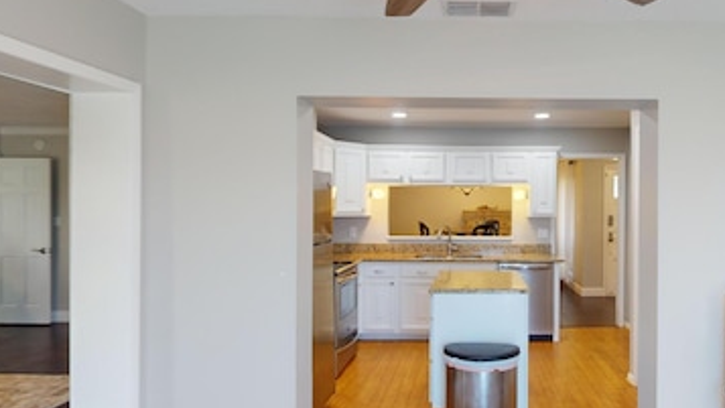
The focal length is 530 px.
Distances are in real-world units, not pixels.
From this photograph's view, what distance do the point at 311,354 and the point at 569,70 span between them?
220 cm

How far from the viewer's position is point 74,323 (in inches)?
116

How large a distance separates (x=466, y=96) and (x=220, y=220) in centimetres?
142

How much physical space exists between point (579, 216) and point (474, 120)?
3.49 meters

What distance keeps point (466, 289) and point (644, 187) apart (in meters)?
1.32

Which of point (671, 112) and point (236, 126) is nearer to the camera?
point (671, 112)

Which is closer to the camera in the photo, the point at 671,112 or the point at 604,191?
the point at 671,112

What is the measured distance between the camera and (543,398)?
3.79 metres

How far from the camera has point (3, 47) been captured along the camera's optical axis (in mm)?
2163

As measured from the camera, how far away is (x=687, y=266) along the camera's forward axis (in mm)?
2437

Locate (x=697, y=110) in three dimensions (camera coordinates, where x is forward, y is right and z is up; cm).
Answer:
(244, 174, 49)

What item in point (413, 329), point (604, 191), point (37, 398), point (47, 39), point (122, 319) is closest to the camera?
point (47, 39)

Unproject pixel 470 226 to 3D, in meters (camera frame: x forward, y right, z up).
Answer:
(6.43, 1.38, -0.28)

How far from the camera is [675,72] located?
247cm

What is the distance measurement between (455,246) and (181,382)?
3.81 m

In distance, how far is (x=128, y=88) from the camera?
2862 millimetres

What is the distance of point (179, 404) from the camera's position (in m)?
2.98

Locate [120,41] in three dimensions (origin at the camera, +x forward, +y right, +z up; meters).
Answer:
(2.81, -1.09, 0.77)

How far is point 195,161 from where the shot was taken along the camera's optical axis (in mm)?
2951

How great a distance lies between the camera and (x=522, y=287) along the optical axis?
340cm

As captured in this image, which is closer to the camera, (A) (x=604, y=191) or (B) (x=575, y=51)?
(B) (x=575, y=51)

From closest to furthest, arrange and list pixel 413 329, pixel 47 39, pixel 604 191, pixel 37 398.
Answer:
pixel 47 39, pixel 37 398, pixel 413 329, pixel 604 191

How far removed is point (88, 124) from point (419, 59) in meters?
1.65
